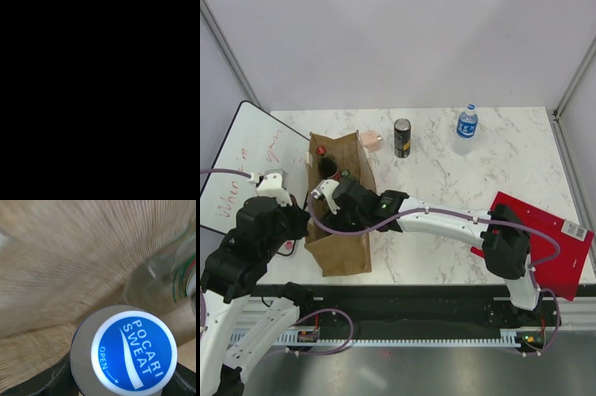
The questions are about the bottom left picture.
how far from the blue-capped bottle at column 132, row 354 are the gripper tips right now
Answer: The Euclidean distance from the gripper fingertips to the blue-capped bottle at column 132, row 354 is 83 millimeters.
